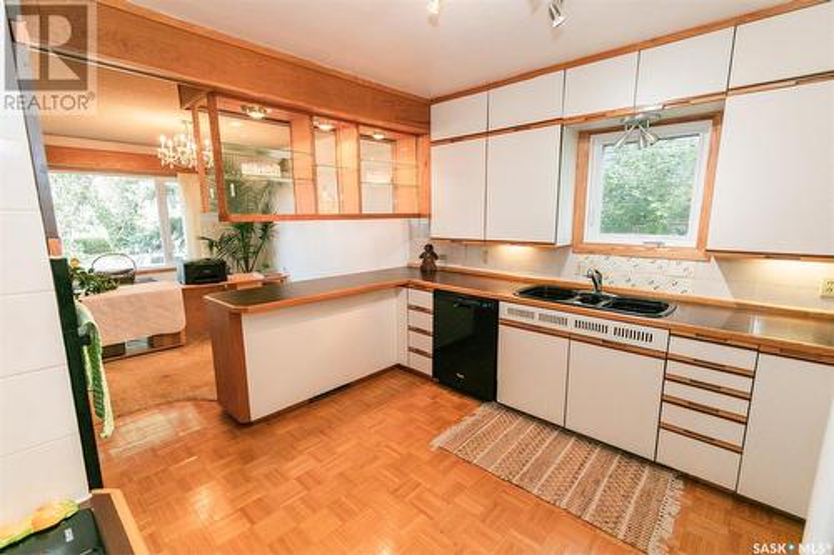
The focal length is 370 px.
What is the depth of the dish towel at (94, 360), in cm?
106.7
